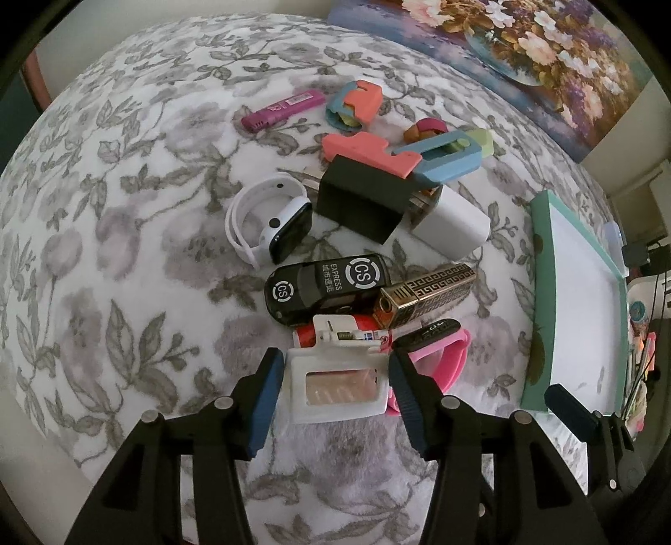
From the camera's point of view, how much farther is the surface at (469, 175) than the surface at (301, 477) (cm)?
approx. 8 centimeters

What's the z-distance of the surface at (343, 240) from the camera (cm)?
approx. 17 centimeters

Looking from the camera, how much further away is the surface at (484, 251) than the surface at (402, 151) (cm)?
approx. 4 centimeters

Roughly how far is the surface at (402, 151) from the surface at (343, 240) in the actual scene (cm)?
approx. 8 centimeters

